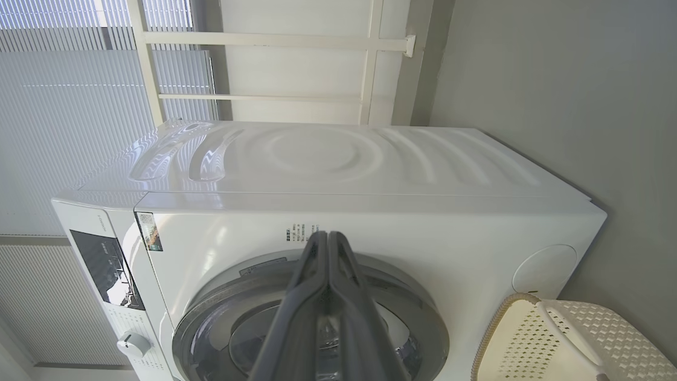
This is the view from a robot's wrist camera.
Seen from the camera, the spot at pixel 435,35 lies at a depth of 94.5 cm.
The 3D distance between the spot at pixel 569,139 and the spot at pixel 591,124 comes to 4.6 cm.
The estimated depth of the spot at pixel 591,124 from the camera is 49.1 cm.
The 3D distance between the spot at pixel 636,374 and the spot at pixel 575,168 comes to 32.7 cm.
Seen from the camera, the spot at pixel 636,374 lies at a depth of 29.8 cm.
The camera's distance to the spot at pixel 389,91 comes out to 110.6 cm.
